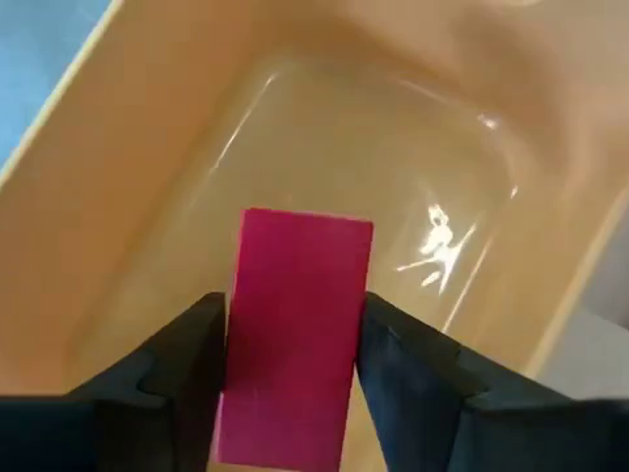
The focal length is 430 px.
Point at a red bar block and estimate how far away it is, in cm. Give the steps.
Location: (304, 251)
Endpoints: (228, 333), (357, 349)
Span in the image = sqrt((357 - 228)^2 + (349 - 333)^2) = 130 px
Real span ≈ 2.8 cm
Depth = focal length * real span / span in the image = 430 * 2.8 / 130 = 9.3 cm
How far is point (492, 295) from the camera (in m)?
0.148
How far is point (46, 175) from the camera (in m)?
0.105
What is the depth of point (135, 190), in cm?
14.2
